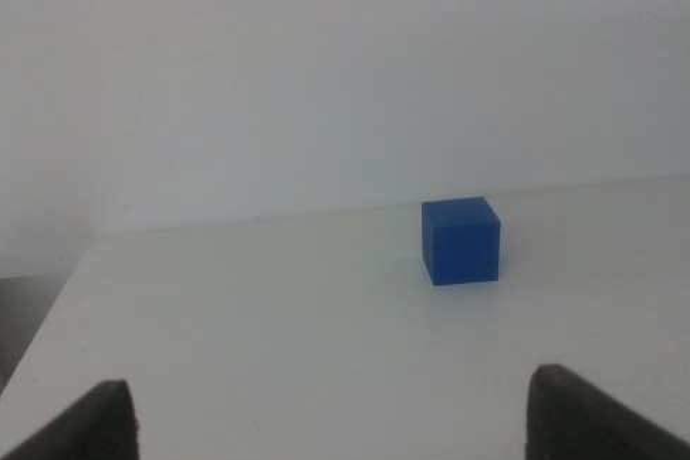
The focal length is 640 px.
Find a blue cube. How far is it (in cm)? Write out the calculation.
Location: (460, 222)
Endpoints: (459, 198), (464, 282)
Size in pixels = √((464 − 459)² + (282 − 198)²) = 84 px
Actual size ≈ 6.9 cm
Depth = focal length × actual size / size in pixels = 640 × 6.9 / 84 = 52.6 cm
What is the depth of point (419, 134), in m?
0.609
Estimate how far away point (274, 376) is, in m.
0.413
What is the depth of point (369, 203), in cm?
63.9
